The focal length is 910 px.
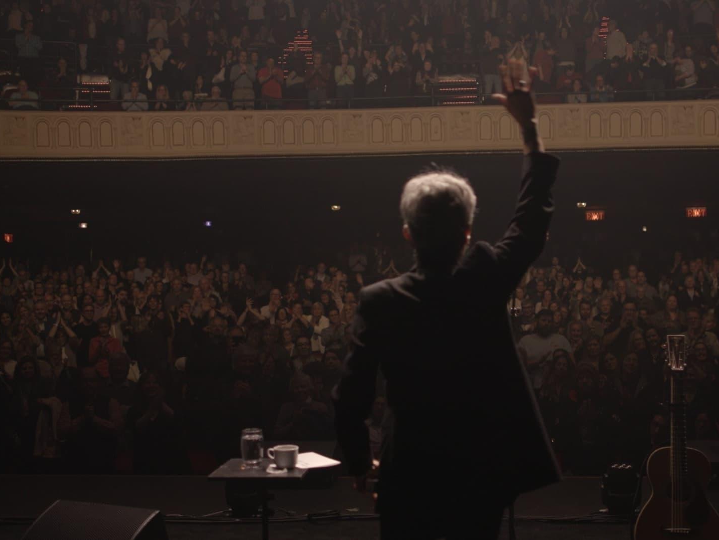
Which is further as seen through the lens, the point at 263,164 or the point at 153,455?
the point at 263,164

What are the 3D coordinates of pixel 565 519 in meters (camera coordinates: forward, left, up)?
(6.22, -1.42, -1.72)

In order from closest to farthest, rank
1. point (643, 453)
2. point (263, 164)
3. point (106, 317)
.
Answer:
1. point (643, 453)
2. point (106, 317)
3. point (263, 164)

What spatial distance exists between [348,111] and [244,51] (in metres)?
1.70

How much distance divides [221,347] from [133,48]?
518 centimetres

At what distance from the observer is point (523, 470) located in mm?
1776

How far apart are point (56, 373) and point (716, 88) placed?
8.10 m

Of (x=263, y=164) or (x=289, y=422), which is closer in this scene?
(x=289, y=422)

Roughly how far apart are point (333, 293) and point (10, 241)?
5.16 m

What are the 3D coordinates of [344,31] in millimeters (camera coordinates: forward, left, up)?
(12177, 201, 3197)

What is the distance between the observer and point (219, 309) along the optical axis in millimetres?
9513

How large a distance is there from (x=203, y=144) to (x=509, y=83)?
9.57 m

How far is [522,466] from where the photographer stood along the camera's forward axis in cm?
178

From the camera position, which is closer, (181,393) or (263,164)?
(181,393)

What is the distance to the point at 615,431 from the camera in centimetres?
775

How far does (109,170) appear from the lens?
453 inches

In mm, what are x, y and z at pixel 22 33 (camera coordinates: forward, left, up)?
(11779, 4315, 3025)

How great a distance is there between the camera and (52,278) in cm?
999

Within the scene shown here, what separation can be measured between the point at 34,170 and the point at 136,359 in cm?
351

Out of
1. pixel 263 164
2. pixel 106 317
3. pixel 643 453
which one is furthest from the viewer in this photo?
pixel 263 164

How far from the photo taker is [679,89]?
35.4ft

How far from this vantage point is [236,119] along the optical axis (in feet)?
36.4

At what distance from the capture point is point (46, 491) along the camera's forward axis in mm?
7777
